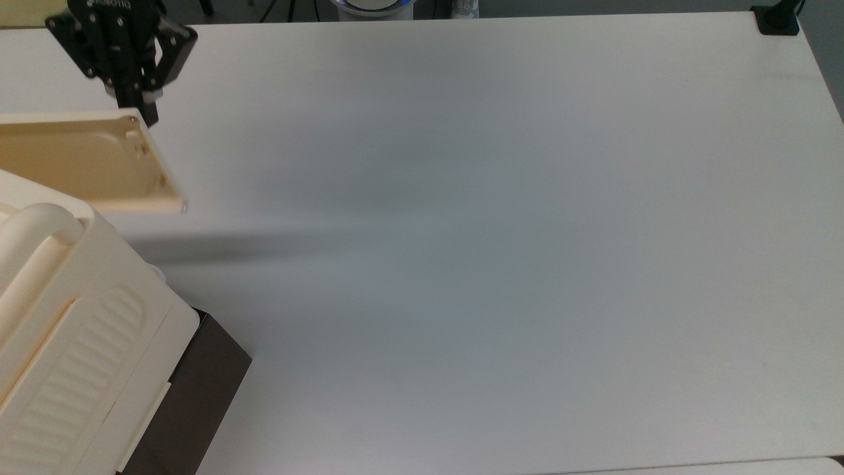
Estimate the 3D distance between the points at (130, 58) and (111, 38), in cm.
2.4
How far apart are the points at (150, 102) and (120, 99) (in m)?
0.027
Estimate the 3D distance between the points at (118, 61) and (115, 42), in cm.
3.4
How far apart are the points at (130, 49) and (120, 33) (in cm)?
1.5
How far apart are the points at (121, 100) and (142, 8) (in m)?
0.097
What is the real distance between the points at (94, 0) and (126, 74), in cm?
7.1
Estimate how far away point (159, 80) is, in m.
0.522
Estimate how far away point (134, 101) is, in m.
0.559
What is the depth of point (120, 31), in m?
0.494
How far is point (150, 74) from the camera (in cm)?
52.0
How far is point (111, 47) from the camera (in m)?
0.516
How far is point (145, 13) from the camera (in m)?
0.489
